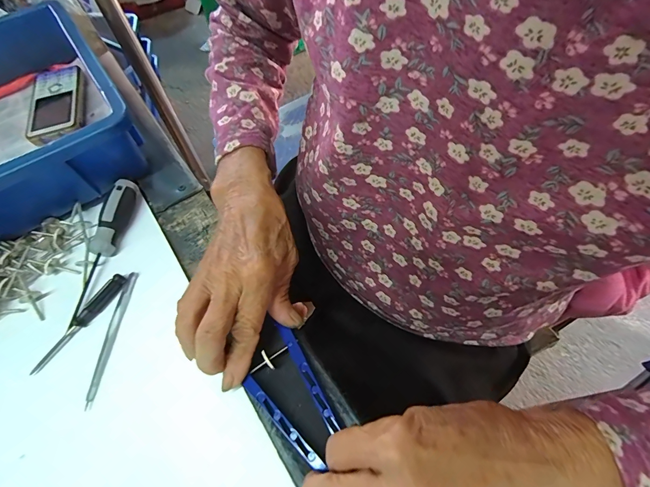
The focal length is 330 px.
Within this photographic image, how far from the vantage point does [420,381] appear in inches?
12.21

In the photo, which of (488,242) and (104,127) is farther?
(104,127)

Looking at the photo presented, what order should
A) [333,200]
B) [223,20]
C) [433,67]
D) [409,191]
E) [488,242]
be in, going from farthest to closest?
[223,20] > [333,200] > [409,191] > [488,242] > [433,67]

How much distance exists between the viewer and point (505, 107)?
145mm

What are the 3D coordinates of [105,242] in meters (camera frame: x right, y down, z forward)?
(-0.201, -0.001, 0.298)

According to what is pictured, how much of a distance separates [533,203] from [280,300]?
0.163 m

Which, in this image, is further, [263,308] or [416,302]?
[416,302]

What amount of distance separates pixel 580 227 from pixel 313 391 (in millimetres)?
179

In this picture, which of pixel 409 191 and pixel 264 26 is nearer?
pixel 409 191

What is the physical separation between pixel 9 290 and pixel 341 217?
29.7 centimetres

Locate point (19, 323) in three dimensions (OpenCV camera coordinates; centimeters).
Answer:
(-26.3, 6.9, 28.1)

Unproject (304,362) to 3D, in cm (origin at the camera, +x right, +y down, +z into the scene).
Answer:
(-1.5, 8.2, 22.7)

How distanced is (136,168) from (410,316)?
314 mm

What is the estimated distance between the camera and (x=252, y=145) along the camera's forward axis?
0.261 metres

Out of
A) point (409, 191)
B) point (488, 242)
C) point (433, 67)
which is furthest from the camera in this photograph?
point (409, 191)

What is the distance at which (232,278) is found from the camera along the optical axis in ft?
0.696

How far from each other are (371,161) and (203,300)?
145 millimetres

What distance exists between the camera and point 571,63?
0.122 meters

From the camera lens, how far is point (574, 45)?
0.119 meters

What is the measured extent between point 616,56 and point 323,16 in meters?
0.132

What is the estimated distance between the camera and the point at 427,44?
15.7cm

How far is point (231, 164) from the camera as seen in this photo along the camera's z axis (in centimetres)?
25.8

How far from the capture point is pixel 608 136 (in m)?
0.137
